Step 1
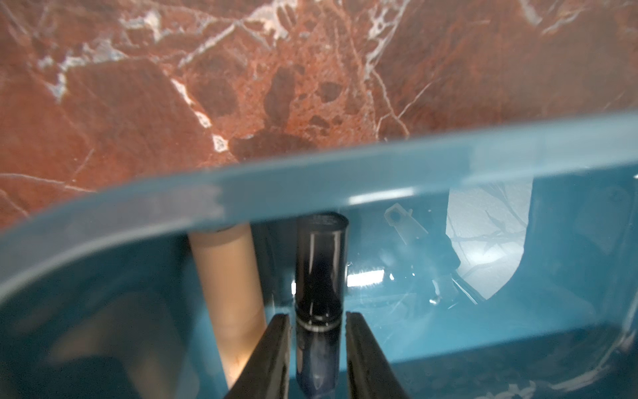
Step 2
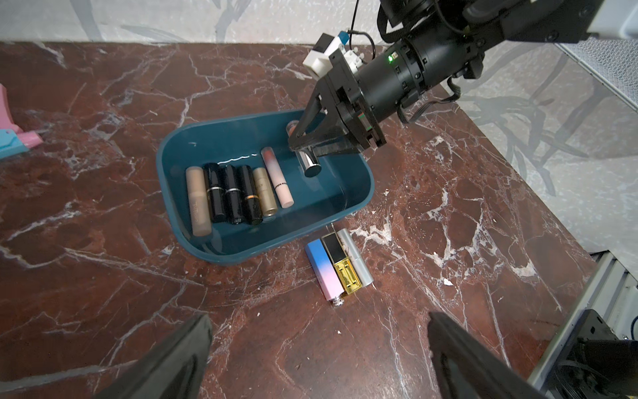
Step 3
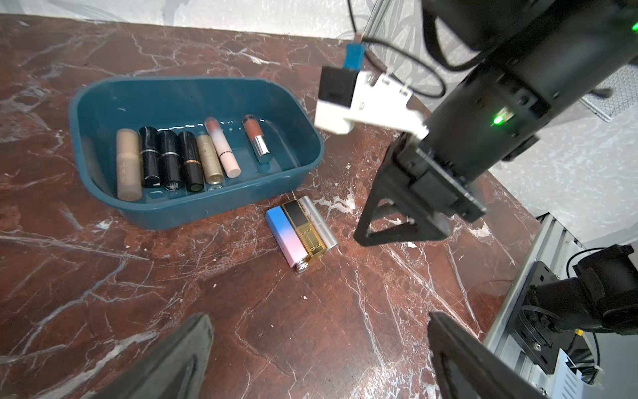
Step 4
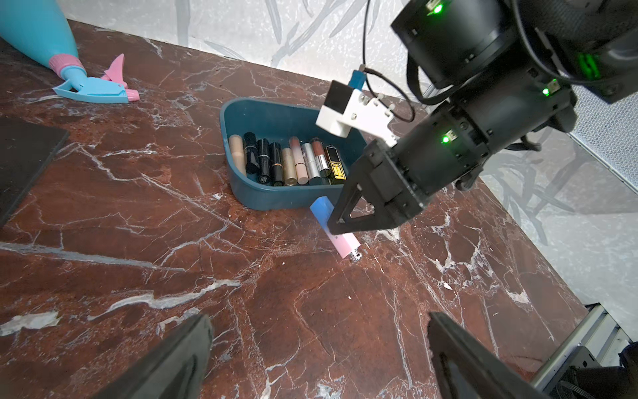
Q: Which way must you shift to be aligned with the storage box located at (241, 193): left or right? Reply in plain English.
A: Left, as far as I can tell.
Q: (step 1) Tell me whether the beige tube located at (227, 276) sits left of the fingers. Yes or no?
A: yes
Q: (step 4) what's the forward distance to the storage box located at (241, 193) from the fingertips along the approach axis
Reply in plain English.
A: About 19.1 cm.
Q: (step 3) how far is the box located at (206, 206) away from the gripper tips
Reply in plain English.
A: roughly 18.1 cm
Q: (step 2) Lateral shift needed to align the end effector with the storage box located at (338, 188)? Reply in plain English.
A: That's 3.4 cm right.
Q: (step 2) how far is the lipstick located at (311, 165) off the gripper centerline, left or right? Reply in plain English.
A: Close to 0.7 cm left.
